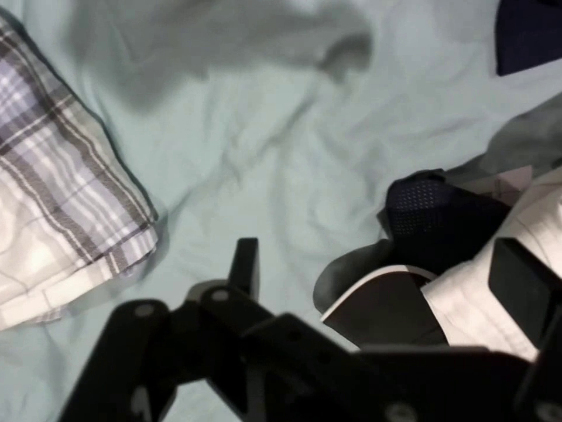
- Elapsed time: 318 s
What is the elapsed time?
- 318 seconds
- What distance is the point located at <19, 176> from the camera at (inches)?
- 12.3 inches
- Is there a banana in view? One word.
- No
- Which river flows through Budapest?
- The Danube flows through Budapest.
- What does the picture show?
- A black gripper is above a rumpled pale green cloth, with a plaid fabric item on the left and dark and white fabric items on the right.
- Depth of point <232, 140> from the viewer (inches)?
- 13.7 inches
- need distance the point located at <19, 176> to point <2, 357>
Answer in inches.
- 8.3 inches
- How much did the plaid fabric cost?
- Can't tell from the photo.
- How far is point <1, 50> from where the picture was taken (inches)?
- 11.7 inches
